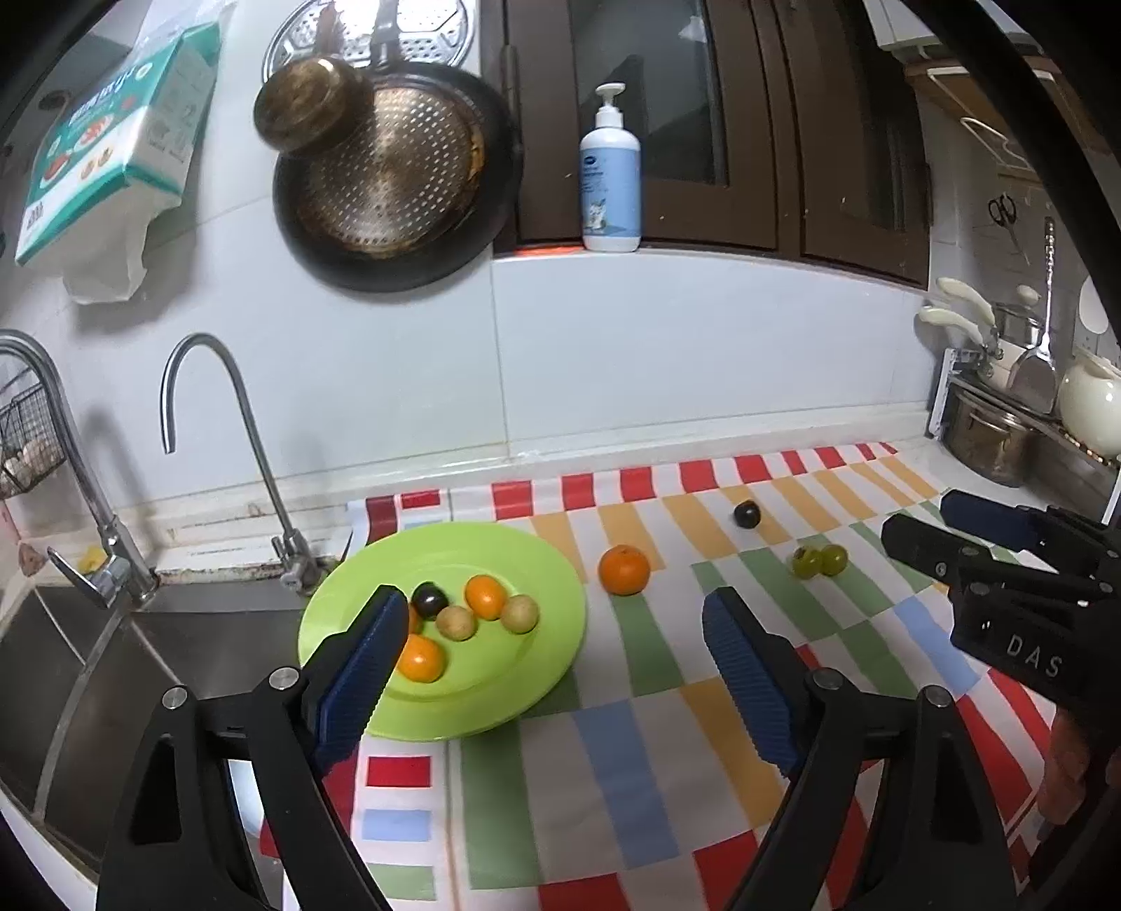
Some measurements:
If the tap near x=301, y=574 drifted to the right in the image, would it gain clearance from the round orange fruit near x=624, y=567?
No.
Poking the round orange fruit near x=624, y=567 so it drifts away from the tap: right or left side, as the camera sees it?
Left.
